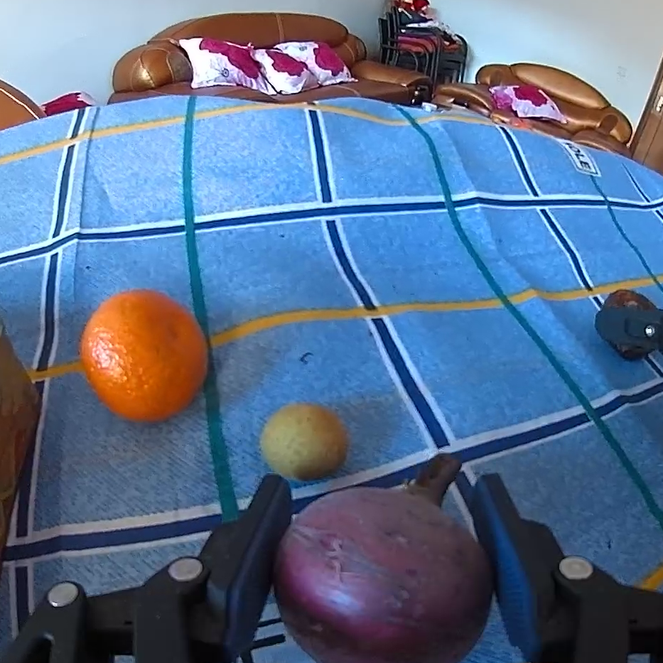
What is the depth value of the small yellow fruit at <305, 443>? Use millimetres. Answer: ~130 millimetres
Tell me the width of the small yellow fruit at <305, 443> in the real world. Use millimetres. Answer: ~27 millimetres
